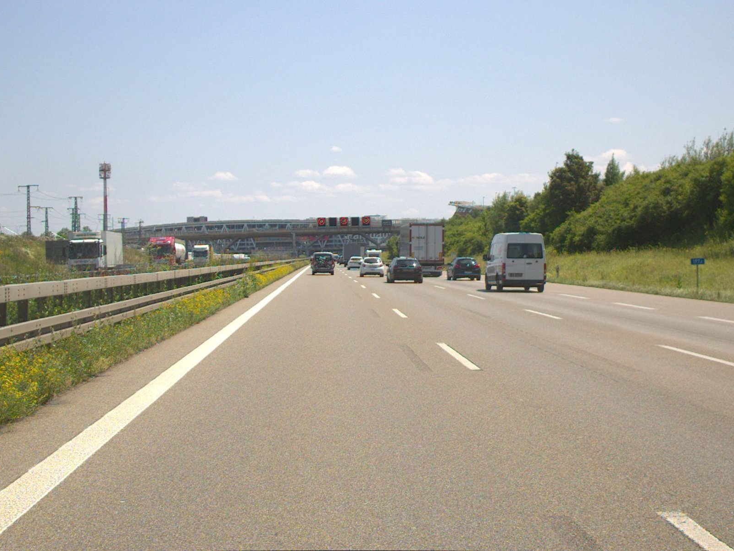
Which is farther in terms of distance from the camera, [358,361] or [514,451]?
[358,361]

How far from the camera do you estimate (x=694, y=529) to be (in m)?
8.90

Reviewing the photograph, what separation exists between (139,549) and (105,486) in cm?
227

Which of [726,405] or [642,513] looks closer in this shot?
[642,513]

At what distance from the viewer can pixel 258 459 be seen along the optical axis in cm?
1172

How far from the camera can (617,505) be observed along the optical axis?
9721 mm

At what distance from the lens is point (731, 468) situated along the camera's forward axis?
11.5m

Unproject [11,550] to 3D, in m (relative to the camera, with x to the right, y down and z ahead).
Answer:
(-1.84, 1.41, 8.11)

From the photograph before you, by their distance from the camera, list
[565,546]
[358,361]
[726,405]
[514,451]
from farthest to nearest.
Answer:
[358,361] → [726,405] → [514,451] → [565,546]

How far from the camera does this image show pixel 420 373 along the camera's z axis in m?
20.3

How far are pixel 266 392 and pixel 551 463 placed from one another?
6.35m

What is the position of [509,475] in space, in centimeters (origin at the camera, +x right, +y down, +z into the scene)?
(99, 138, 1095)

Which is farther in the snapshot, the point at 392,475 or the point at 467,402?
the point at 467,402

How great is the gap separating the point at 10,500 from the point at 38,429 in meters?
3.93

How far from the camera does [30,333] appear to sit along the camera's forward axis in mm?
16624

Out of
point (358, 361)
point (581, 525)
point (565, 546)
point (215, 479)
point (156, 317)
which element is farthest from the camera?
point (156, 317)

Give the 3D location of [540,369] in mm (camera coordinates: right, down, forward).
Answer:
(2337, 1252, 21213)

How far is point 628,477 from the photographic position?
10918mm

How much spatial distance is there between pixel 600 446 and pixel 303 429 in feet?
8.84

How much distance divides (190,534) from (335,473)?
262cm

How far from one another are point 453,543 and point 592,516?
49.8 inches

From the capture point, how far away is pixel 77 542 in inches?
328

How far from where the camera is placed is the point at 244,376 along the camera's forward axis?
19.6 metres
